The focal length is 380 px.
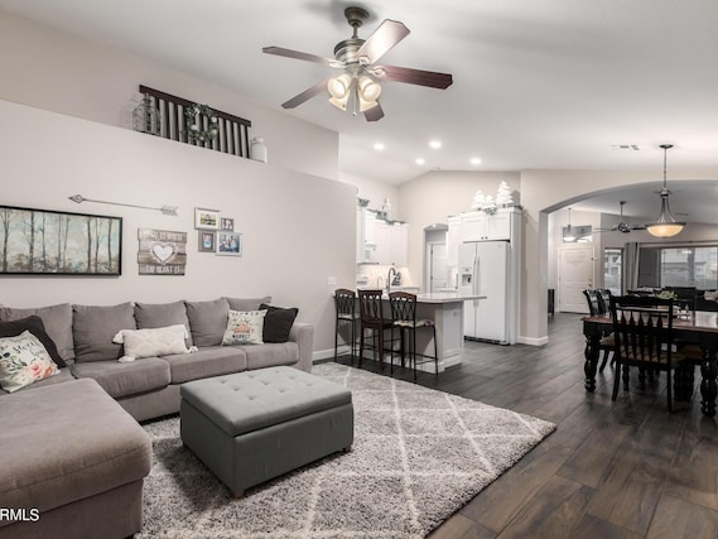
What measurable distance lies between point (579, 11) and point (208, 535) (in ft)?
11.6

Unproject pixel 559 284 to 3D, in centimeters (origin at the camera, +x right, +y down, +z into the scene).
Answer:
(622, 47, 1190)

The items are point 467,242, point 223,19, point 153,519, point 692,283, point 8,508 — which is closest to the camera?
point 8,508

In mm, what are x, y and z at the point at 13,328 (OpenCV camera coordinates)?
(-2352, 403, 2561)

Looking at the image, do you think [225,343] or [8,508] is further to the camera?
[225,343]

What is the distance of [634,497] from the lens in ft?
6.78

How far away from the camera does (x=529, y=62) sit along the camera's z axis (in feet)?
9.91

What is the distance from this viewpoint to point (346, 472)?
2.25m

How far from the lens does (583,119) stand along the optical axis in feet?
13.0

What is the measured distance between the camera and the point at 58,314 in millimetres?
2987

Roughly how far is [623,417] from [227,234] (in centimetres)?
418

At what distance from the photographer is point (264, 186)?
4.63 m

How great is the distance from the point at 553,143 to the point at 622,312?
2.27 m

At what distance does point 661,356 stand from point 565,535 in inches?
95.0

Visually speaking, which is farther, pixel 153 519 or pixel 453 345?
pixel 453 345

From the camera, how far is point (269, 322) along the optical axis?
392cm

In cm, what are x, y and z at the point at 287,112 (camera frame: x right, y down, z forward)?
(-96, -208, 506)

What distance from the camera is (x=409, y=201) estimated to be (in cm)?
833

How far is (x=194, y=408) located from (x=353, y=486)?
3.55 ft

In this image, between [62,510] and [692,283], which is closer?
[62,510]

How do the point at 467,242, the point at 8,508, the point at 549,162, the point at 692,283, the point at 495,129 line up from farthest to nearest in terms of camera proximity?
the point at 692,283 → the point at 467,242 → the point at 549,162 → the point at 495,129 → the point at 8,508

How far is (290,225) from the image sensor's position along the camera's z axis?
4.91 metres

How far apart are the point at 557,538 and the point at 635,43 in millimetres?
3059
